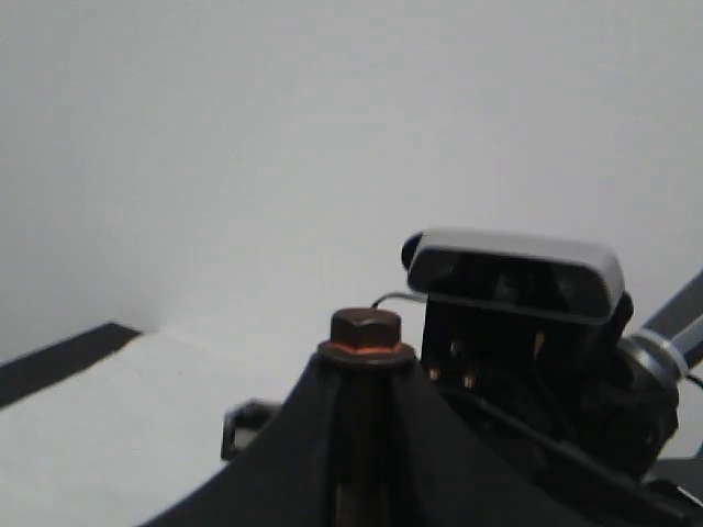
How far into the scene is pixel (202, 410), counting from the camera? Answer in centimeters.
Roughly 64.3 centimeters.
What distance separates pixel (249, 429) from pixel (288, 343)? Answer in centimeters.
It's about 53.5 centimeters.
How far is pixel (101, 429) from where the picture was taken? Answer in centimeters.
It's 56.2 centimeters away.
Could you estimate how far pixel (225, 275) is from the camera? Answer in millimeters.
The camera is 725 millimeters from pixel (225, 275).
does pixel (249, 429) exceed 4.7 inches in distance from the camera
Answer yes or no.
Yes.
